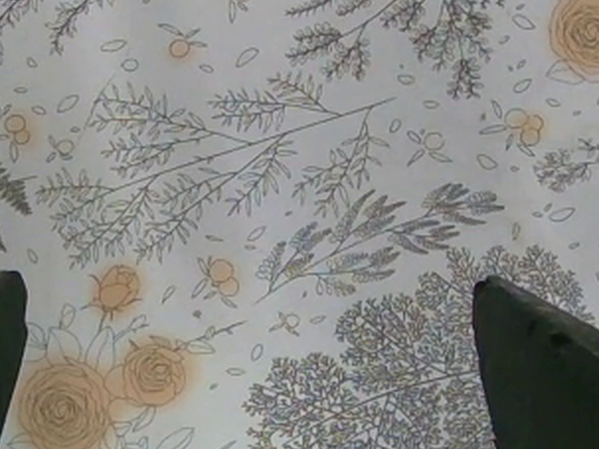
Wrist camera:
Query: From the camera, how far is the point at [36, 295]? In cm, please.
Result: approximately 32.6 cm
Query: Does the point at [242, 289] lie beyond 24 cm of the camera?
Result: yes
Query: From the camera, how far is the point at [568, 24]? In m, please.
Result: approximately 0.337 m
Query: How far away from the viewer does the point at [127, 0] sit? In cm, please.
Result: approximately 32.9 cm
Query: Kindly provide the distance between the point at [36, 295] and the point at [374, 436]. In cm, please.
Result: approximately 15.6 cm
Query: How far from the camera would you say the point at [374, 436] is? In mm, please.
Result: approximately 331 mm
